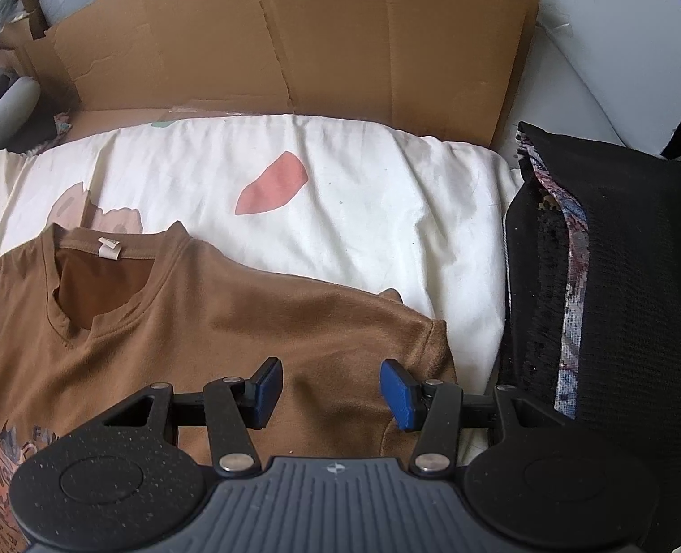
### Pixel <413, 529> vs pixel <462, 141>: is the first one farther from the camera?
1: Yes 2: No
2

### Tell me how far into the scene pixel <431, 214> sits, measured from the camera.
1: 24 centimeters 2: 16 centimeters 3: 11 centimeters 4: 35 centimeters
1

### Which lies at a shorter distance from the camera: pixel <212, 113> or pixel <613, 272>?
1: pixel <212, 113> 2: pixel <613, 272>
2

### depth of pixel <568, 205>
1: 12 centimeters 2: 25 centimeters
1

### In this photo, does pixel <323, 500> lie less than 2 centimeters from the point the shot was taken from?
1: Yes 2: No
2

